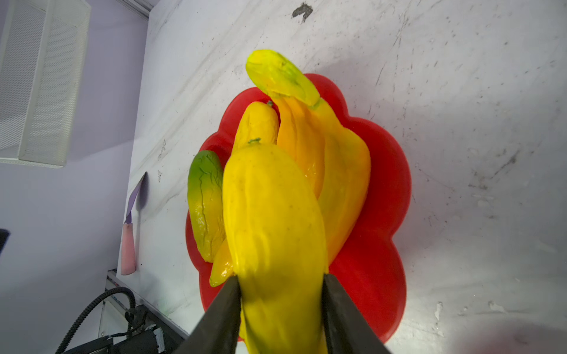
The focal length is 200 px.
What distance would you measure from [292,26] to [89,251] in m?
0.674

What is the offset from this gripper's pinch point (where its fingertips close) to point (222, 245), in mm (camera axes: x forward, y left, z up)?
(118, 60, -23)

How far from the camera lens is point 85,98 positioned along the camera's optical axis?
1.659 ft

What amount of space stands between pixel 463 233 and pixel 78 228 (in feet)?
2.399

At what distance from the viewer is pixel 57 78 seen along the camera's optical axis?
1.219 feet

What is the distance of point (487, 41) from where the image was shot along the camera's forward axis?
0.498ft

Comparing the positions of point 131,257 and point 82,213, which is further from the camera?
point 82,213

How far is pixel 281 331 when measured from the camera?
0.079 metres

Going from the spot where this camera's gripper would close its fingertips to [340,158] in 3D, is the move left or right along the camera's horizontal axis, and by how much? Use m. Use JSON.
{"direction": "right", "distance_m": 0.045}

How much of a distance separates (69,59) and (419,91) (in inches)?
23.22

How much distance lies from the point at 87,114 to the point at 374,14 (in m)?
0.664

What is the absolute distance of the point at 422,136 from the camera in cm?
16.8

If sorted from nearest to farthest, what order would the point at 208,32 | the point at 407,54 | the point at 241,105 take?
1. the point at 407,54
2. the point at 241,105
3. the point at 208,32

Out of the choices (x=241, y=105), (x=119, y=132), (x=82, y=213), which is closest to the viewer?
(x=241, y=105)

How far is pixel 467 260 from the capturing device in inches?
5.62

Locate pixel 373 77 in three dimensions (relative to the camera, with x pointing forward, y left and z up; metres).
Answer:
(0.197, -0.092, 0.087)

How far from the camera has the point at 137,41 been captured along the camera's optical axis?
602 mm

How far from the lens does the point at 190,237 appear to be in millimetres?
255

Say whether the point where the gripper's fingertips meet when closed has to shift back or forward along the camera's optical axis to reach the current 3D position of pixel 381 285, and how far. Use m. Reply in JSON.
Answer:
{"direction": "forward", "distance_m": 0.038}

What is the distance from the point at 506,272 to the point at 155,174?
0.532m

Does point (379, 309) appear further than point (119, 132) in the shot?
No

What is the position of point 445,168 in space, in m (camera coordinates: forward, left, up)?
(0.156, -0.130, 0.002)

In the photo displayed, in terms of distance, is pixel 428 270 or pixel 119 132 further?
pixel 119 132

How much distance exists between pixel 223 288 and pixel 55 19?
1.842 feet

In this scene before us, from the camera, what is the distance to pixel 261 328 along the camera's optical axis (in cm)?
8.0

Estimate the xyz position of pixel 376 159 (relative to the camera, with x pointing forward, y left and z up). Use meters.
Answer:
(0.147, -0.071, 0.009)

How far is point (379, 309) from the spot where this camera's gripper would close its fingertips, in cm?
8.2
